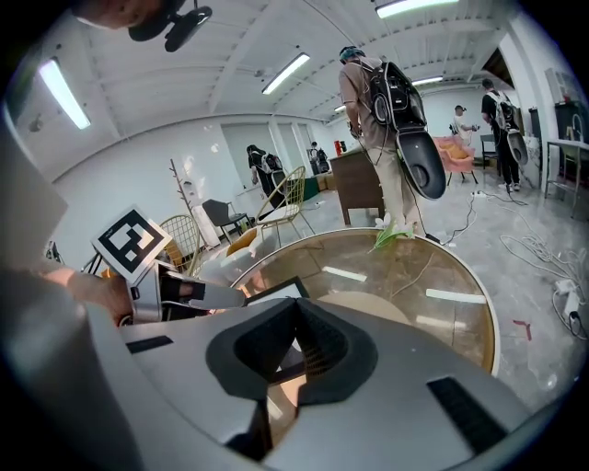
- the green sprig at [398, 234] depth from viewpoint: 0.31 m.
- pixel [222, 215] depth from viewpoint: 1.77 m.
- pixel [272, 116] depth from viewpoint: 3.33 m.
- pixel [213, 280] depth from viewpoint: 0.89 m.
